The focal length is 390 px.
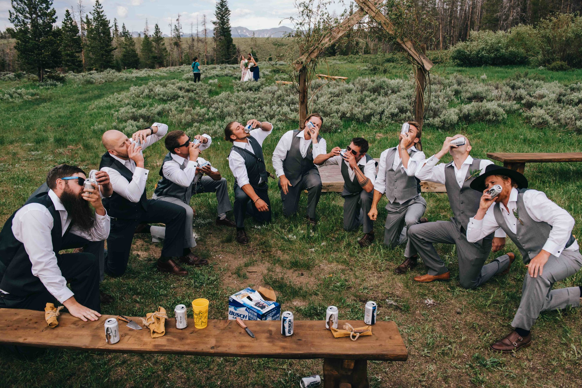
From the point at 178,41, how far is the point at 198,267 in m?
79.3

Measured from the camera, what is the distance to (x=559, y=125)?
448 inches

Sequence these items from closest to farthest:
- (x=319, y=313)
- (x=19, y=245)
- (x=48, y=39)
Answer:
(x=19, y=245) → (x=319, y=313) → (x=48, y=39)

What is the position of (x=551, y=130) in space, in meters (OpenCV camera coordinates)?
(7.37, -1.79, 11.17)

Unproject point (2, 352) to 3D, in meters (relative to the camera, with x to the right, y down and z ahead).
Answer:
(-2.79, 1.53, 3.81)

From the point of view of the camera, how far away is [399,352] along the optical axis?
294 cm

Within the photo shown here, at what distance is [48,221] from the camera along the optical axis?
3514 millimetres

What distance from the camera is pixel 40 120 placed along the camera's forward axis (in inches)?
603

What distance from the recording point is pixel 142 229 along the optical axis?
6.31 meters

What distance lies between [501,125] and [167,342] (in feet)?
38.7

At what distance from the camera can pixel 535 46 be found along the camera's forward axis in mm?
26547

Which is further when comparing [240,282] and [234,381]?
[240,282]

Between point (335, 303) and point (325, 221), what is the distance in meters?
2.26

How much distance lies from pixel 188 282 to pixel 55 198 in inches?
84.2

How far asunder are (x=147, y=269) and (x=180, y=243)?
1.98 ft

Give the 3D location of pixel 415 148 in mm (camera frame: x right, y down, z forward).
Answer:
(1904, -692, 6016)

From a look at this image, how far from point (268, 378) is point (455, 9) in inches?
2819

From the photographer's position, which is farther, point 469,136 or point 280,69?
point 469,136

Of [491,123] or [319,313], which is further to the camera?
[491,123]

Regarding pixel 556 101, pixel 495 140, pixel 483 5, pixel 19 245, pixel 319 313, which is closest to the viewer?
pixel 19 245

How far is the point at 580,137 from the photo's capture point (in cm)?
1042

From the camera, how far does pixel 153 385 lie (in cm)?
361

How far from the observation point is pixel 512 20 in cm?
4850
